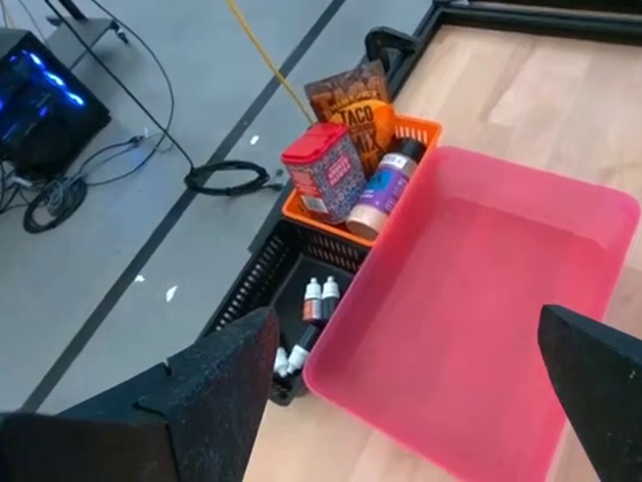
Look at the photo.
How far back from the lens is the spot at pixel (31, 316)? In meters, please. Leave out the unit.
1.782
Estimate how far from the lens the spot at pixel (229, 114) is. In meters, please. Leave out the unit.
2.001
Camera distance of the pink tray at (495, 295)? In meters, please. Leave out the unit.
0.383
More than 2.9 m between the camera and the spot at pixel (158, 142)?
no
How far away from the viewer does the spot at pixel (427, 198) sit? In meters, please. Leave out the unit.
0.431
